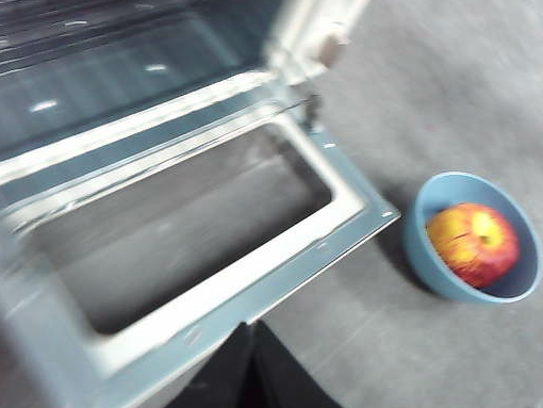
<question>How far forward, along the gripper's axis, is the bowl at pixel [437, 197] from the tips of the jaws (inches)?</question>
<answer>Measured along the approach axis, the fingertips are short of the bowl at pixel [437, 197] by 12.6 inches.</answer>
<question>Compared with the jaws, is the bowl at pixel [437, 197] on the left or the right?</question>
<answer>From the hand's current position, the bowl at pixel [437, 197] is to the right.</answer>
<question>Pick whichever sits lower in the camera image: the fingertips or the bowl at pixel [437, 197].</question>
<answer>In the camera image, the fingertips appear lower than the bowl at pixel [437, 197].</answer>
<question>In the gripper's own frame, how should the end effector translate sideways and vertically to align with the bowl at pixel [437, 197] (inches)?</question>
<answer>In the gripper's own frame, pointing the fingers straight at the bowl at pixel [437, 197] calls for a shift of 6.6 inches to the right and 2.7 inches down.</answer>
